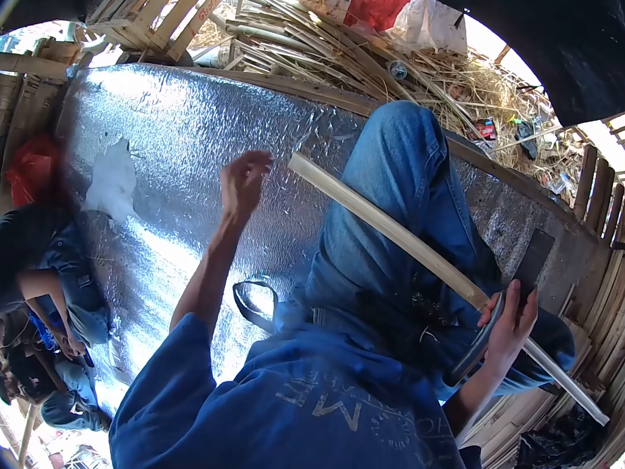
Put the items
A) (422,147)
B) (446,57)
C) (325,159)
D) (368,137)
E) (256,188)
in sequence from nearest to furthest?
(422,147), (368,137), (256,188), (325,159), (446,57)

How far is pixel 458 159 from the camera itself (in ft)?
1.442

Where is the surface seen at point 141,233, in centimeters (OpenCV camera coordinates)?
(-45.8, -0.1, 56.6)

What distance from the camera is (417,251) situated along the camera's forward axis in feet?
1.086

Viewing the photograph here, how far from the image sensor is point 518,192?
1.367ft

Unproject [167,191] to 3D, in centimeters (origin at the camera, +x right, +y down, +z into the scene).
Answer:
(-33.8, -9.6, 51.4)

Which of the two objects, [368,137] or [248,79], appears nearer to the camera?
[368,137]

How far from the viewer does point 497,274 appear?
0.405 meters

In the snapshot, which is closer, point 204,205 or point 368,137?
point 368,137

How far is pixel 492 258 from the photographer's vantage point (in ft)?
1.350

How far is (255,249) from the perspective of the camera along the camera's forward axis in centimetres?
50.5

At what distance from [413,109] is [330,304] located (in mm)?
323

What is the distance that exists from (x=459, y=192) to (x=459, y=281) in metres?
0.147

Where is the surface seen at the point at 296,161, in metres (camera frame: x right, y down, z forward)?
(-0.025, -0.112, 0.380)

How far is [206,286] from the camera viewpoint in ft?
1.143

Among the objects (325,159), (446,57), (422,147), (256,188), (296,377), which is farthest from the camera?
(446,57)

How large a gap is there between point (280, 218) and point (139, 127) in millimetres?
466

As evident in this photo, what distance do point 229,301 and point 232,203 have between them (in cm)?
29.8

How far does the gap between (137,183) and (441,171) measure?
2.187ft

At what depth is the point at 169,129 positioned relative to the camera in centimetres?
49.4

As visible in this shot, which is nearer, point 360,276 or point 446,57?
point 360,276

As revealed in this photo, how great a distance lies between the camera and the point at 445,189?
1.143ft

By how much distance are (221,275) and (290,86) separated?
396 mm
